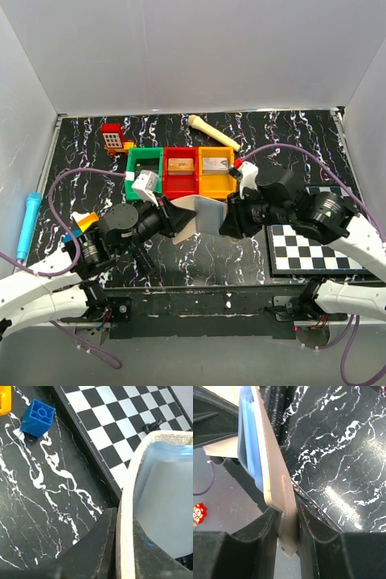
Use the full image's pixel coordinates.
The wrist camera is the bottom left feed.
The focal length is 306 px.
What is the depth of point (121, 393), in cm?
58.3
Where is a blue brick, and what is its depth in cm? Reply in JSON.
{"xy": [37, 418], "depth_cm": 42.3}
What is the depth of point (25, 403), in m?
0.46
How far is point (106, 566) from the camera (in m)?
0.09
